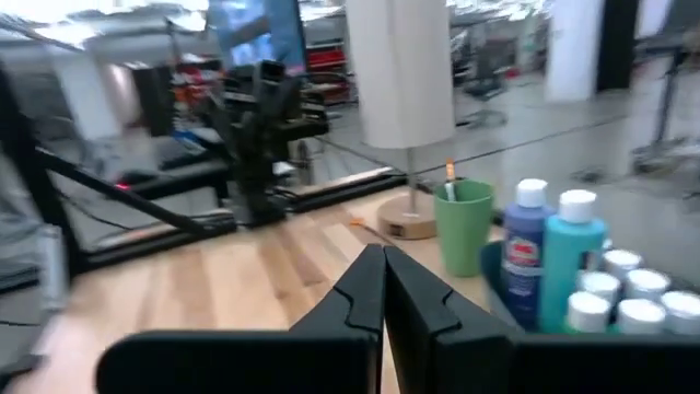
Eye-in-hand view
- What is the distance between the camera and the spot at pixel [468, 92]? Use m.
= 5.22
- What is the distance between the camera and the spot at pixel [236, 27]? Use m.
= 1.30
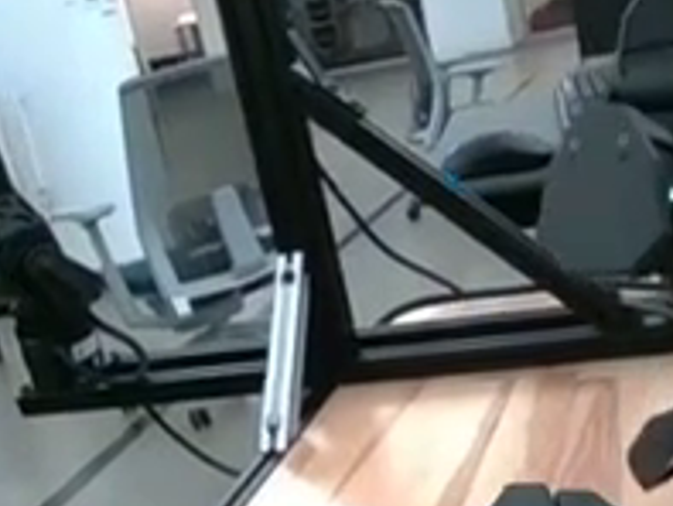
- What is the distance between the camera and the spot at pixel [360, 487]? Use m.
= 0.67
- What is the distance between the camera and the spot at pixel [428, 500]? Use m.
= 0.63
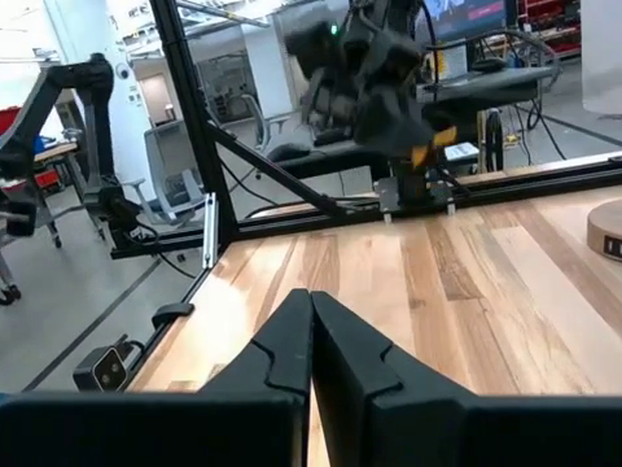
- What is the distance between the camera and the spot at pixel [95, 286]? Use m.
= 3.01
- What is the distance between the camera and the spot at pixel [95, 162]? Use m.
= 0.83
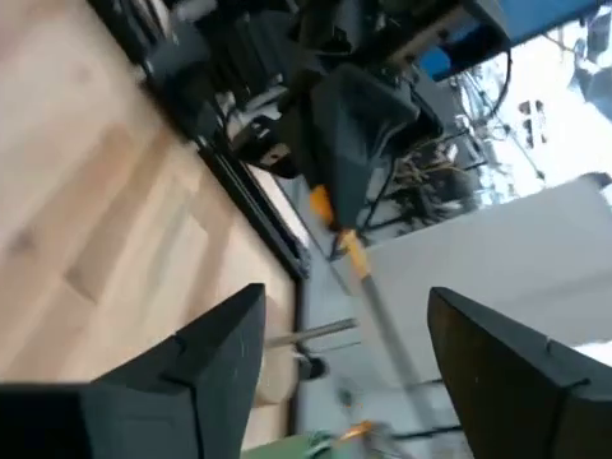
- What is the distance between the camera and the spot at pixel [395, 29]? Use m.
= 0.21
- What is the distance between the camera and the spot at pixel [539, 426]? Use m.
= 0.06
